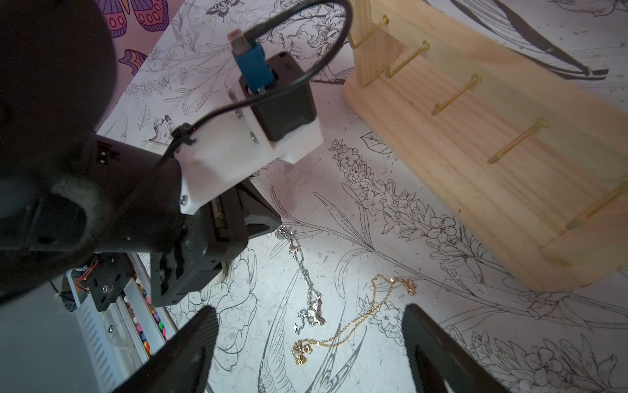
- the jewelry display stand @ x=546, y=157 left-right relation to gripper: right
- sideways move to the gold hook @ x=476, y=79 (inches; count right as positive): 3.9
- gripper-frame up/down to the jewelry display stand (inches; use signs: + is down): -1.4
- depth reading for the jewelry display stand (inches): 6.6
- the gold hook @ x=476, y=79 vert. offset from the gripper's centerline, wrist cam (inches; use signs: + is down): -3.4
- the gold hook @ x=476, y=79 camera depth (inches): 5.1
